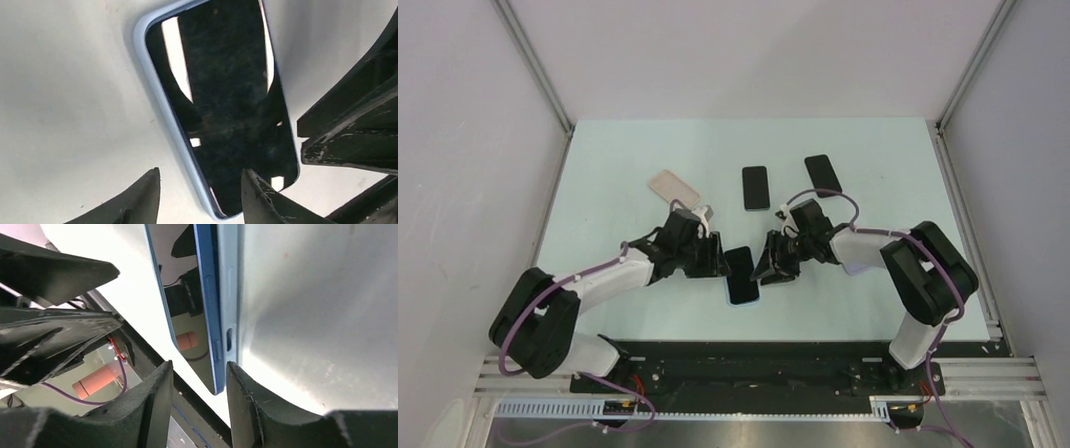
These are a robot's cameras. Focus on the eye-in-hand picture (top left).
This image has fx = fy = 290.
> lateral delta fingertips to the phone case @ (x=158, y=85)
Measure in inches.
0.9 in to the left.
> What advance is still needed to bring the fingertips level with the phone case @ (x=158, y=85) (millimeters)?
44 mm.
